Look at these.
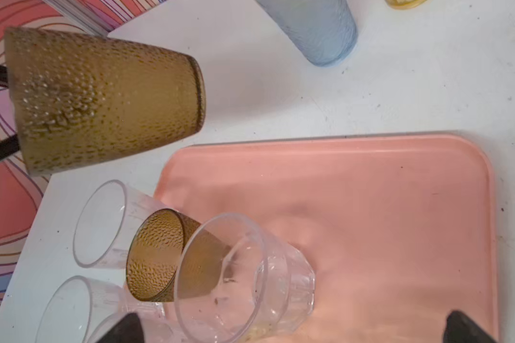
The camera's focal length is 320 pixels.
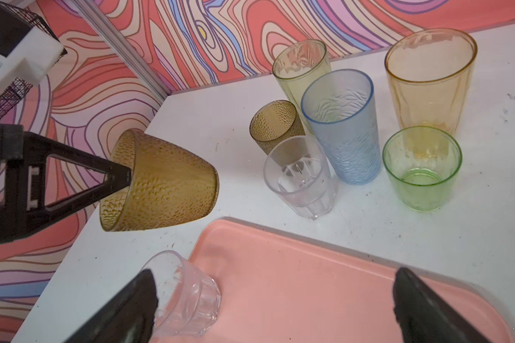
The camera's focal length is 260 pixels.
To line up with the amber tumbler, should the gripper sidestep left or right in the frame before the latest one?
left
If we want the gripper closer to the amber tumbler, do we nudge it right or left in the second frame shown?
left
